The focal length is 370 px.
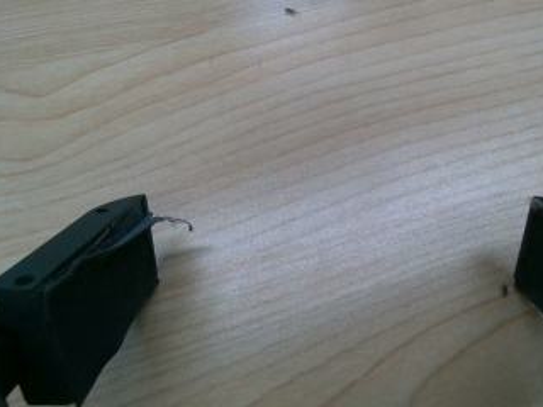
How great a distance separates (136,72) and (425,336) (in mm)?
150

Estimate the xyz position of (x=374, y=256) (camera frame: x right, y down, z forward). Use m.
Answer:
(0.034, 0.018, 0.121)

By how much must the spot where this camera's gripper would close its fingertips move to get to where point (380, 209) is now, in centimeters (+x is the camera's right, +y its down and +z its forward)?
(2.1, 0.0, 1.7)

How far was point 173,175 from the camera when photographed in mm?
139

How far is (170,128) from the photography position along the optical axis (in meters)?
0.15

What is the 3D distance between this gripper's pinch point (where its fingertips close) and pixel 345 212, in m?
0.02

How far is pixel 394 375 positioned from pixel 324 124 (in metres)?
0.09

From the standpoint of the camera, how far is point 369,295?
117 millimetres

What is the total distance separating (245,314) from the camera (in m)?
0.12

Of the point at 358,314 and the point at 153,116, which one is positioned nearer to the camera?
the point at 358,314

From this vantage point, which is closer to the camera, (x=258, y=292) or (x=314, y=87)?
(x=258, y=292)

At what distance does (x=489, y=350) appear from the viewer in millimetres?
107

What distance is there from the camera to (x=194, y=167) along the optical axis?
0.14 m

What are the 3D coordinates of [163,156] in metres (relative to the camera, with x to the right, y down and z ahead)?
(-0.040, -0.018, 0.143)

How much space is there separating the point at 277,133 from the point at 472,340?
9.7cm

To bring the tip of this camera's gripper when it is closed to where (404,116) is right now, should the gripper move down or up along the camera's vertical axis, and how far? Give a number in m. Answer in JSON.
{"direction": "up", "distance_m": 0.036}

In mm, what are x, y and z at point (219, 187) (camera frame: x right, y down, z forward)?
(-18, -6, 136)

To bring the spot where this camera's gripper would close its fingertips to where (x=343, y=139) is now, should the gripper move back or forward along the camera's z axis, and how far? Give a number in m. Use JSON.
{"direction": "forward", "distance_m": 0.028}

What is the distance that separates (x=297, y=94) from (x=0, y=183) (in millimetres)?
118

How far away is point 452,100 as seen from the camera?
14.2 cm

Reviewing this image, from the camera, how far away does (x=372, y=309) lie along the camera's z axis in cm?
11.5

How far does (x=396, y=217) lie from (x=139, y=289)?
84 mm

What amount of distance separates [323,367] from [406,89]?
0.359 feet

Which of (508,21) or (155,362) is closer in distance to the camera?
(155,362)

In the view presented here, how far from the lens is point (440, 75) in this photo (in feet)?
0.48
